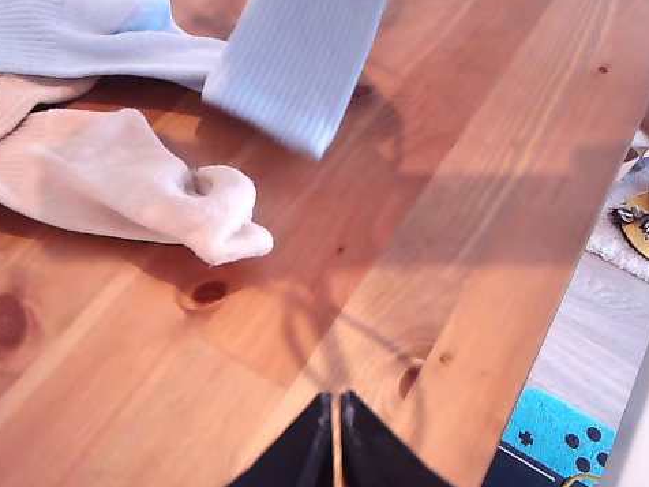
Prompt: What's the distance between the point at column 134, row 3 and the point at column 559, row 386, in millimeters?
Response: 994 millimeters.

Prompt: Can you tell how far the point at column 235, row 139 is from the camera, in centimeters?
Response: 33.1 centimeters.

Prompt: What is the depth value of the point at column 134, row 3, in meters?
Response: 0.341 meters.

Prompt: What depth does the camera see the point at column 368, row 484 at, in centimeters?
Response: 9.0 centimeters.

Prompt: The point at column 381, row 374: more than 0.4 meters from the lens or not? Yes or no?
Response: No.

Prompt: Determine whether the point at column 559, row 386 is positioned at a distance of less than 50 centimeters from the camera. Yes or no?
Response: No.

